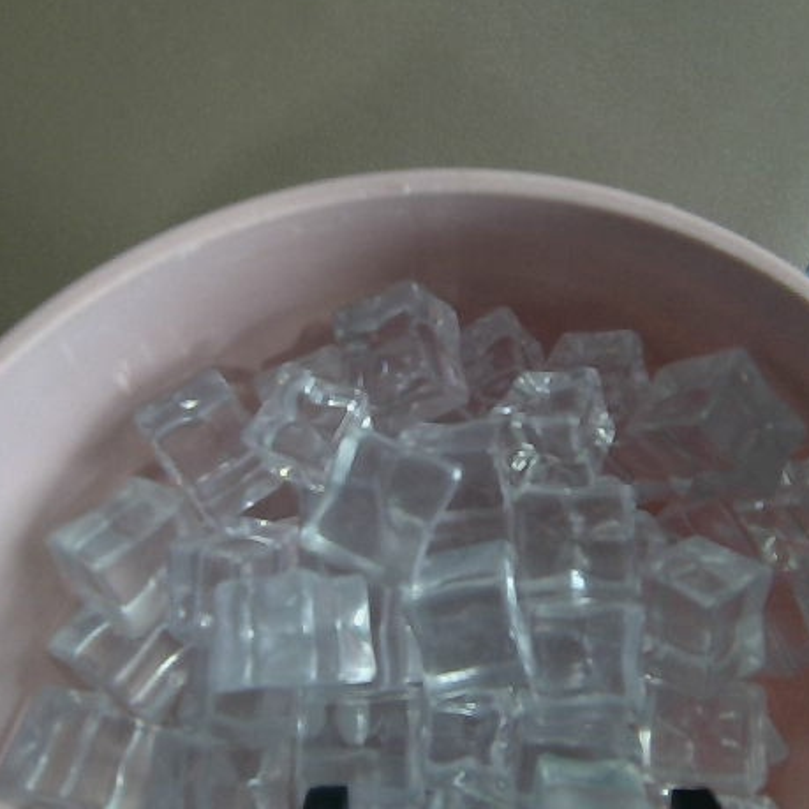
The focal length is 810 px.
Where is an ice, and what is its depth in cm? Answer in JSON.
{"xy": [192, 429], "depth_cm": 17.5}
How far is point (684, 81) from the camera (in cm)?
22.5
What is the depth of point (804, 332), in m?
0.137
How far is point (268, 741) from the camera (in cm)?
17.2
